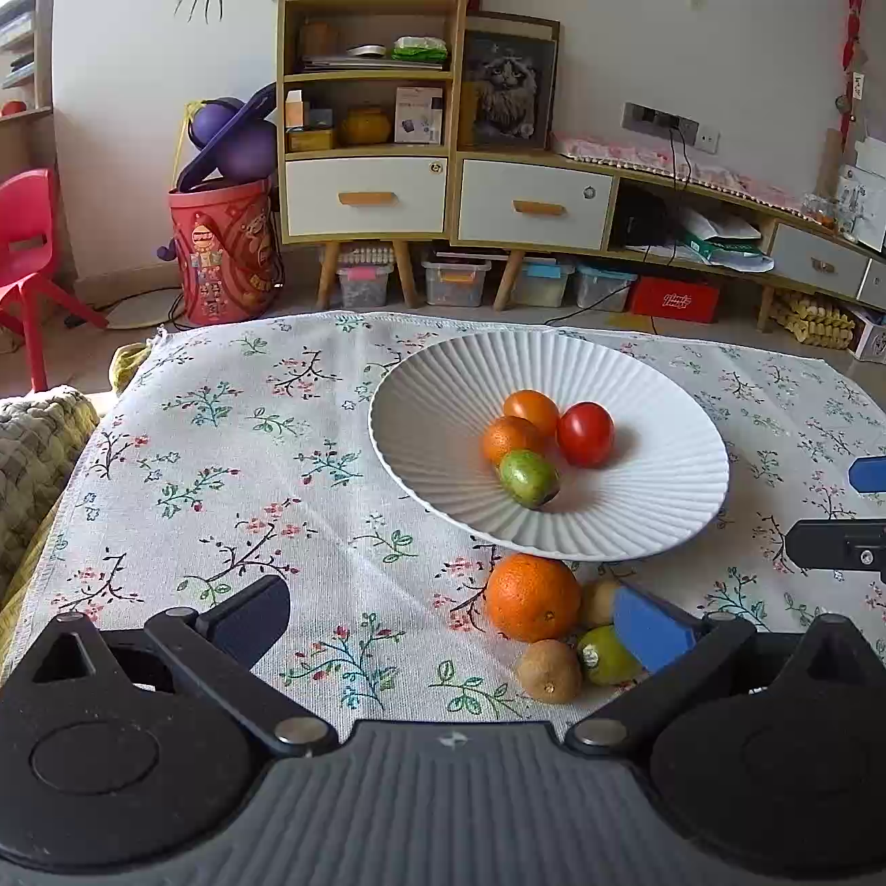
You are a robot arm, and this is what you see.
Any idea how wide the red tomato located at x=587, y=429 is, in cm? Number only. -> 3.4
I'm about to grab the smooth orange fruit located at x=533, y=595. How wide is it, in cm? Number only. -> 4.1
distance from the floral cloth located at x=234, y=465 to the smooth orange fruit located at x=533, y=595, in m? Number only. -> 0.194
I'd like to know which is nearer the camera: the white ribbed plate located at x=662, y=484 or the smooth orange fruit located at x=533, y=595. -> smooth orange fruit
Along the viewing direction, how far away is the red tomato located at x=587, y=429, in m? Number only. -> 0.292
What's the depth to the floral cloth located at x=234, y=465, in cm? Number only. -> 28.9
